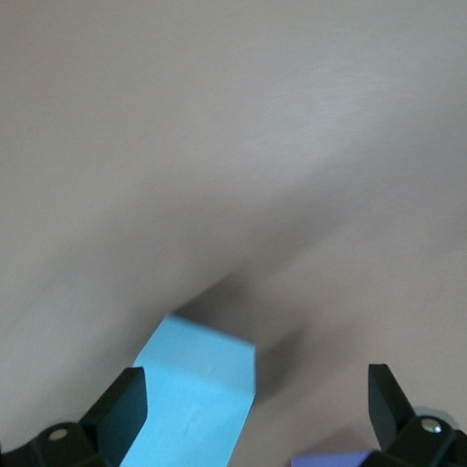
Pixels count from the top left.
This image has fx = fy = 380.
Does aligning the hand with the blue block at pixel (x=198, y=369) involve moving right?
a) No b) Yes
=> a
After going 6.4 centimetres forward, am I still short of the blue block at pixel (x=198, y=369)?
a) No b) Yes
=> a
